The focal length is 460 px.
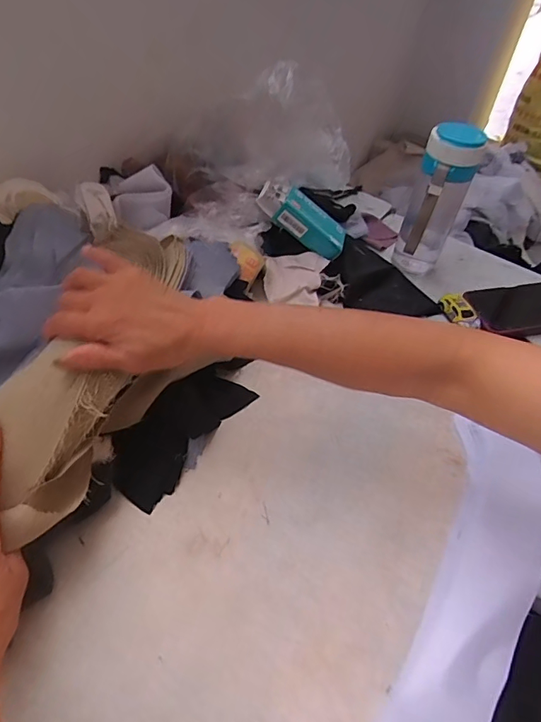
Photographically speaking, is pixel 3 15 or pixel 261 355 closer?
pixel 261 355

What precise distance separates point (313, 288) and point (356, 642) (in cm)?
39.1

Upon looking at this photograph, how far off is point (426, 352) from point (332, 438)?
0.530 ft

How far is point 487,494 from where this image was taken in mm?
409

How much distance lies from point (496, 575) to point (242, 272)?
0.388 metres

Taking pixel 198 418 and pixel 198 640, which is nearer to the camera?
pixel 198 640

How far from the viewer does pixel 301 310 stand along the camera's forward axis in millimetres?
376

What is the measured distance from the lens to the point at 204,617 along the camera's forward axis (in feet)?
1.156

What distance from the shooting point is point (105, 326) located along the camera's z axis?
14.33 inches

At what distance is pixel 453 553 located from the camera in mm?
387

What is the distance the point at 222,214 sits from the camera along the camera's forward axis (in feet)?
1.938

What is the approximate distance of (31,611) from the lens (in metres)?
0.340

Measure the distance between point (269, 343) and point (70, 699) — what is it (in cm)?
28.6

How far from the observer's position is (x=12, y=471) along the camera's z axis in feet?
1.068

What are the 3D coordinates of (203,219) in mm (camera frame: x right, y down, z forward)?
(-79, -168, 550)

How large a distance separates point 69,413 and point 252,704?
0.244 metres

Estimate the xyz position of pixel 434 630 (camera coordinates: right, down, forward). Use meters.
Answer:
(0.124, 0.203, 0.349)

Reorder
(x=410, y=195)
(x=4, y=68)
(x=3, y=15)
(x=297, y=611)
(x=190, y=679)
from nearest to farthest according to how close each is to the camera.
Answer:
(x=190, y=679)
(x=297, y=611)
(x=3, y=15)
(x=4, y=68)
(x=410, y=195)

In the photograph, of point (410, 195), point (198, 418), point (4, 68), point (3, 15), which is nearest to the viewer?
point (198, 418)

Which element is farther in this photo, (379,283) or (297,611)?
(379,283)

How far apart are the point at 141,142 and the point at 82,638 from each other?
62.7 cm

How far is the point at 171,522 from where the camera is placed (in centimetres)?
39.5

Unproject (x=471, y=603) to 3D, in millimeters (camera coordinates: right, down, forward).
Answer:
(156, 188, 359)
